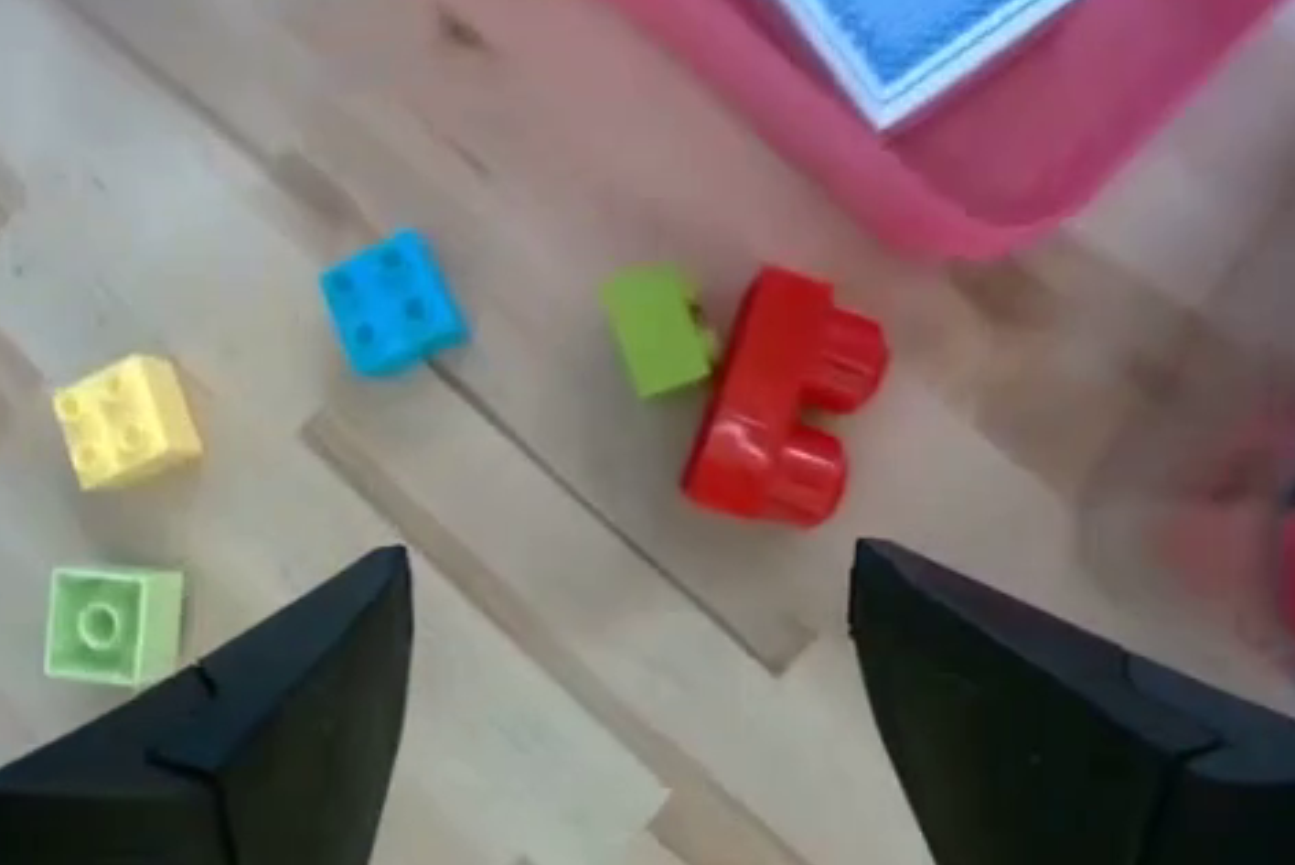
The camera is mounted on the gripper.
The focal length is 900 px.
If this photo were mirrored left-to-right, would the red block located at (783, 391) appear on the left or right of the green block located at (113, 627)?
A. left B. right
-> A
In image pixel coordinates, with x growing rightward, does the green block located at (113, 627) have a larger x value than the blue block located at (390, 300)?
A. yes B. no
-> B
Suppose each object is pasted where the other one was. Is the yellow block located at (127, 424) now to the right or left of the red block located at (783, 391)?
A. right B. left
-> A
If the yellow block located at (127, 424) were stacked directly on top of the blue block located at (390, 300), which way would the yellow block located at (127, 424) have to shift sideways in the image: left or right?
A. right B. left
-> A
